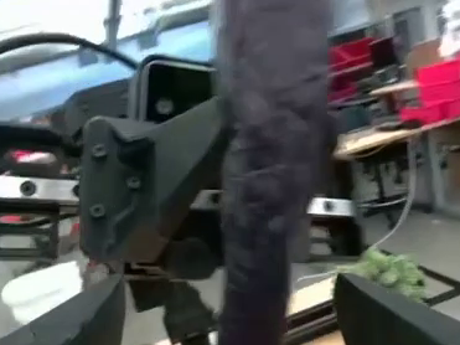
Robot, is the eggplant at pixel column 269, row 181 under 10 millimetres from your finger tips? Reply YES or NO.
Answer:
NO
